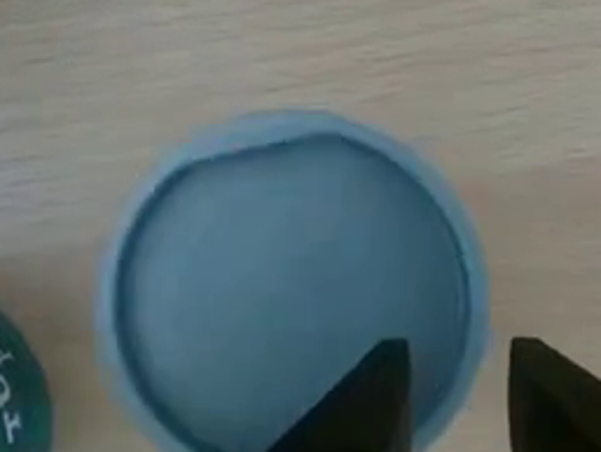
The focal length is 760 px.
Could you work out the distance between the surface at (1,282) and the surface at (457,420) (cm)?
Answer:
10cm
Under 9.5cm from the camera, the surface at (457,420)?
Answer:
No
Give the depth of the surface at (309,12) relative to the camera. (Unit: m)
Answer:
0.16m
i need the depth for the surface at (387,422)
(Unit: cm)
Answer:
8cm
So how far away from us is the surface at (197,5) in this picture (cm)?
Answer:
16cm
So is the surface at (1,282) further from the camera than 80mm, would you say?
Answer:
Yes
